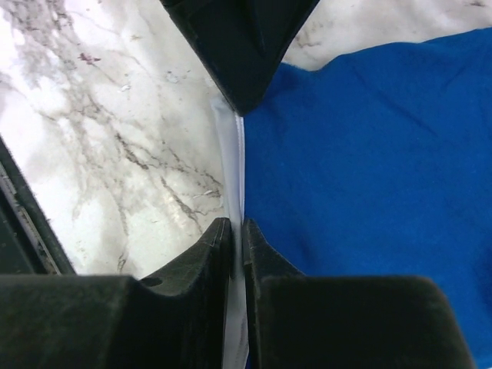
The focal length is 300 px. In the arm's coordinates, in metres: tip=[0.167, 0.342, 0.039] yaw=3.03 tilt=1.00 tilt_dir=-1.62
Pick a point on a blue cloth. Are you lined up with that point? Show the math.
Blue cloth: at (370, 146)
Where the gripper would land if lowered straight down: (239, 226)
Offset right in the picture ≈ 0.071 m
Offset up in the picture ≈ 0.042 m
Picture right, in the arm's axes = (cos(yaw), sin(yaw)) = (cos(3.03), sin(3.03)) = (-0.994, 0.111)
Picture up, in the arm's axes = (-sin(yaw), cos(yaw)) = (-0.111, -0.994)
Move = offset right · picture right + offset up · picture up = 0.071 · (-0.994, 0.111) + 0.042 · (-0.111, -0.994) = (-0.075, -0.034) m
New position = tip + move = (0.167, 0.342) + (-0.075, -0.034) = (0.092, 0.308) m
Distance to move = √((-0.075)² + (-0.034)²) = 0.082 m
Lined up (within 0.02 m)? 0.082 ≥ 0.02, so no
